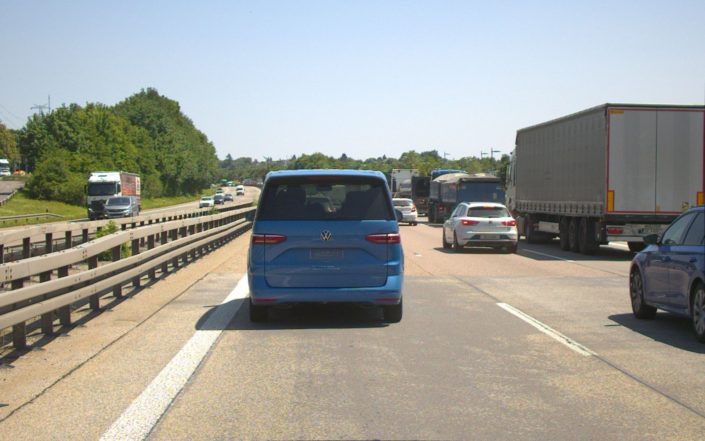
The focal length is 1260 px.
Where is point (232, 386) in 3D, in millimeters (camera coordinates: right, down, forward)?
(-951, 1375, 10209)

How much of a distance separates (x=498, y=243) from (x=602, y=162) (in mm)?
3539

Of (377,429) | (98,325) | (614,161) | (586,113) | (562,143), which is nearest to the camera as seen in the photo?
(377,429)

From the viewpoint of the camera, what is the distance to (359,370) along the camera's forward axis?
11.1 m

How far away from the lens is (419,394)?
31.9 feet

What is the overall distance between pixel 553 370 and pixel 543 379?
0.55 m

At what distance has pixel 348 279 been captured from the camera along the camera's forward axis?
47.2 ft

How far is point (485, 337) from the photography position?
13.7 m

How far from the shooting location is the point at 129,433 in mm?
8221

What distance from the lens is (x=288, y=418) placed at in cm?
875

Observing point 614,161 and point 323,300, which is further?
point 614,161

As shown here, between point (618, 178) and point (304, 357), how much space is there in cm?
2044

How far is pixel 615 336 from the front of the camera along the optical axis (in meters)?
13.9

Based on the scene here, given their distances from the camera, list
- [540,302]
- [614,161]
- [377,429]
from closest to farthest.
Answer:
[377,429], [540,302], [614,161]

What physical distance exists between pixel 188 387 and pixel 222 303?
8.10 meters

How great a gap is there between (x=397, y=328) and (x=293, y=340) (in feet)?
5.17

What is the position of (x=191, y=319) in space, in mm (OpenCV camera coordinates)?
(-2019, 1304, 15996)

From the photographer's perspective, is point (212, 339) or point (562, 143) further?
point (562, 143)

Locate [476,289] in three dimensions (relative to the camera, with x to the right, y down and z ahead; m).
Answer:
(2.10, 1.21, 20.87)

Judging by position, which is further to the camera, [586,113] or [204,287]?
[586,113]

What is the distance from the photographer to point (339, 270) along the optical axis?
14.3 metres

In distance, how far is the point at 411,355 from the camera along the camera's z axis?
12.3m

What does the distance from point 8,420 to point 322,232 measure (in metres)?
6.06
